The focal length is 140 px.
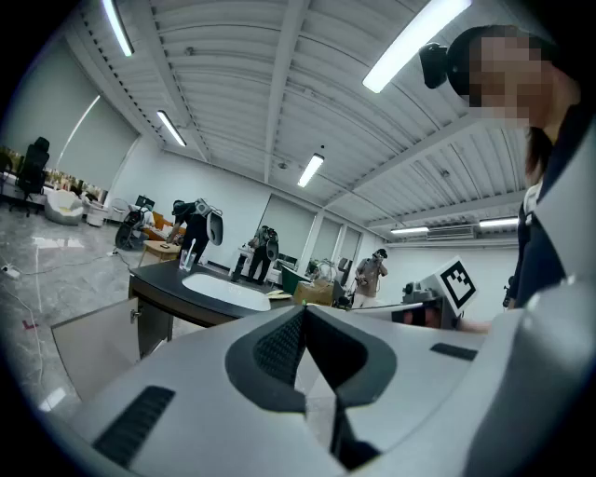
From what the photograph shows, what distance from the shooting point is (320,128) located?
70.52 inches

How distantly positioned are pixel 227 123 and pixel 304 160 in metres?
1.70

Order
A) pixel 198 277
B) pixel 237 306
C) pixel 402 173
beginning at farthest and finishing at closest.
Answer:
1. pixel 402 173
2. pixel 198 277
3. pixel 237 306

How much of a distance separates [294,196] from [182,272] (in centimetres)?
406.7

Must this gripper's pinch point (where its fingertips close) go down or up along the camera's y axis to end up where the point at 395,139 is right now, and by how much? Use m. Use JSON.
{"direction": "up", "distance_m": 1.418}

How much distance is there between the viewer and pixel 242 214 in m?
3.88

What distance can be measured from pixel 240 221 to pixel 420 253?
18.760ft

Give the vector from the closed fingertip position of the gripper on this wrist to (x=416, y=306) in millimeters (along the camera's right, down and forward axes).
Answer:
(137, 33, 25)

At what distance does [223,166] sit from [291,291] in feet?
13.09

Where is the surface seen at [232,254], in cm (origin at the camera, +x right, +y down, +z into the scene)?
(-189.6, 47.5, 372.6)

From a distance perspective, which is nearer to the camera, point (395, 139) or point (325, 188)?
point (395, 139)

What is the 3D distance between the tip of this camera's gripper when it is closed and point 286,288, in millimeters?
3736

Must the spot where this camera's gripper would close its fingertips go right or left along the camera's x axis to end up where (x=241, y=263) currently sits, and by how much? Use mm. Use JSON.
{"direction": "left", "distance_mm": 376}

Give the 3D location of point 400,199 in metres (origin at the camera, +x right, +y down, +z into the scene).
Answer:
(2.278, -0.861, 2.715)

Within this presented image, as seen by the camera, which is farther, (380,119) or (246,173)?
(246,173)

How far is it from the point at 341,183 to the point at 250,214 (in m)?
2.62

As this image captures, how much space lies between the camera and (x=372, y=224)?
436.6cm

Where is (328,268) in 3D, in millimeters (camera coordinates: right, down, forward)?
(741, 801, 3562)

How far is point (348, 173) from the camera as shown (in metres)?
2.64

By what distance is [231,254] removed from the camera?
146.31 inches

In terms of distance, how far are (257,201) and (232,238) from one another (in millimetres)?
1297

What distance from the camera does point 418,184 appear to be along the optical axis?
6.761ft

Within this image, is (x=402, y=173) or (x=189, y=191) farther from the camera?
(x=189, y=191)

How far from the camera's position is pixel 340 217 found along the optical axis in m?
4.67

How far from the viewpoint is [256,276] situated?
339.9 cm

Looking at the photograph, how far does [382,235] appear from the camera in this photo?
4.76 meters

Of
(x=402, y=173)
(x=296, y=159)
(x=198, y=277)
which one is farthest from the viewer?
(x=296, y=159)
